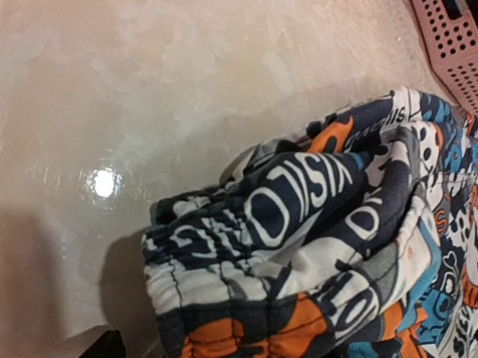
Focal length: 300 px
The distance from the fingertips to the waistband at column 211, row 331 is 3.3 cm.
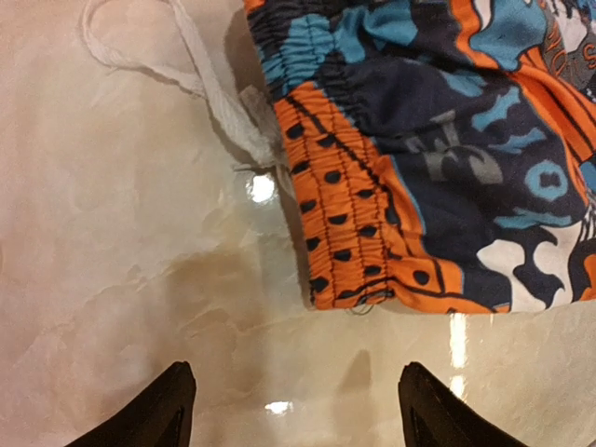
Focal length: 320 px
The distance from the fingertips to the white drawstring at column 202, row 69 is 12.8 cm.
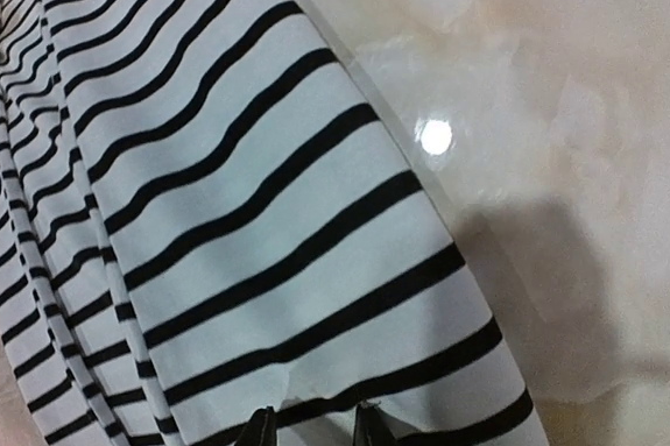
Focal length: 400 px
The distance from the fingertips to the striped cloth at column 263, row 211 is 5.8 cm.
